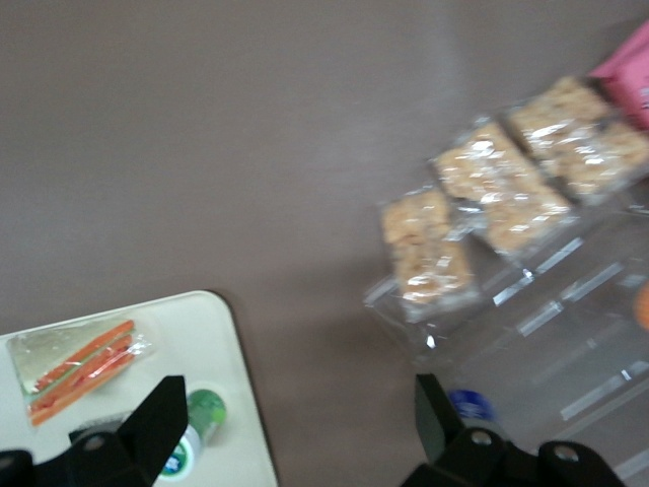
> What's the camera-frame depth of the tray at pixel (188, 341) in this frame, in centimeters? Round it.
~44 centimeters
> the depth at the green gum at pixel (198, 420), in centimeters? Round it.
~40 centimeters
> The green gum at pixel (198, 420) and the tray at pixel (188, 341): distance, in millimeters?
~87 millimeters
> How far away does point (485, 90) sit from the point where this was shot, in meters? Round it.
~0.37 meters
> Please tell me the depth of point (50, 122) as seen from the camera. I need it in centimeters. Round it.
~44 centimeters
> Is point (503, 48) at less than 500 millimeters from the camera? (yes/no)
yes
